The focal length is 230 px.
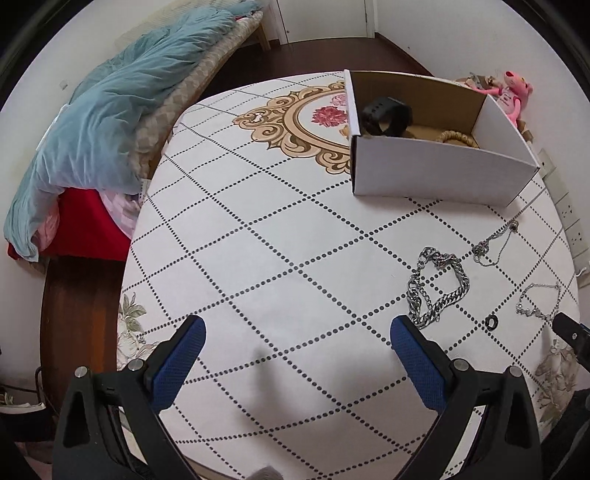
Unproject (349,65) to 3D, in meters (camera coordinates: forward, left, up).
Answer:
(1.106, -0.353, 1.241)

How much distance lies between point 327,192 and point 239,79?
63.81 inches

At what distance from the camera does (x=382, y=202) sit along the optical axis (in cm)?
18.8

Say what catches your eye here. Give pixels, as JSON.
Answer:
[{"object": "bead bracelet", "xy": [457, 137]}, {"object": "black band", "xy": [387, 116]}]

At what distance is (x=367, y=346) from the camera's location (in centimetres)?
14.7

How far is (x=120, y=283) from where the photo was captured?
766mm

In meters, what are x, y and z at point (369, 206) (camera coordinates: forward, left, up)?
(0.188, -0.064, 0.039)

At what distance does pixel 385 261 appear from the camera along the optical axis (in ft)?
0.550

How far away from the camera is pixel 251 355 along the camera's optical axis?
0.158 metres

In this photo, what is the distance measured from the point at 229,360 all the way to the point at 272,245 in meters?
0.101

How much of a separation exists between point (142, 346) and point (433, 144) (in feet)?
0.995

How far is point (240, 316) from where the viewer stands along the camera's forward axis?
0.563ft

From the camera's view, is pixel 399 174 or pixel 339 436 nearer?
pixel 339 436

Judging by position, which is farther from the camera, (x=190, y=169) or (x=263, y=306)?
(x=190, y=169)

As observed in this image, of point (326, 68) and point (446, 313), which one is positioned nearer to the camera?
point (446, 313)

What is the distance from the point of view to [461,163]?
0.129 meters

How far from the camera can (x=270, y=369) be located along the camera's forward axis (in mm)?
152

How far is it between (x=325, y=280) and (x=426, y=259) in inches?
3.33
